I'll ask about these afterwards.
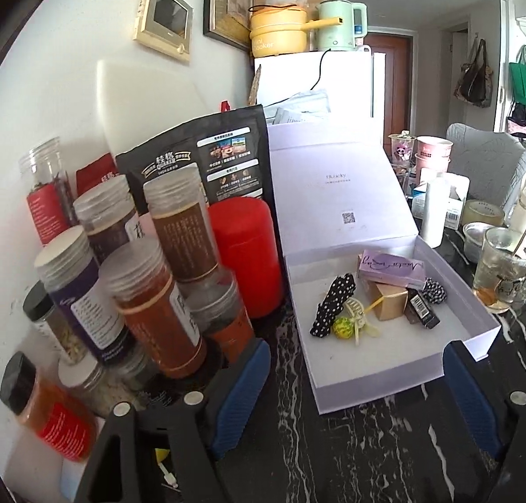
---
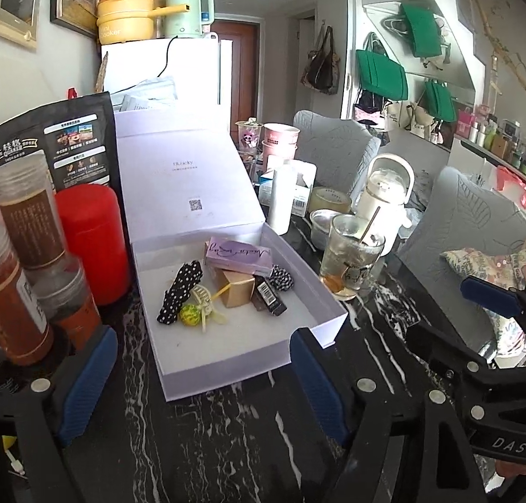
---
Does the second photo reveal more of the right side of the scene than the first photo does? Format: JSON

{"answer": "yes"}

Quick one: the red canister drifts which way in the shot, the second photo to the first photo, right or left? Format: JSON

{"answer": "right"}

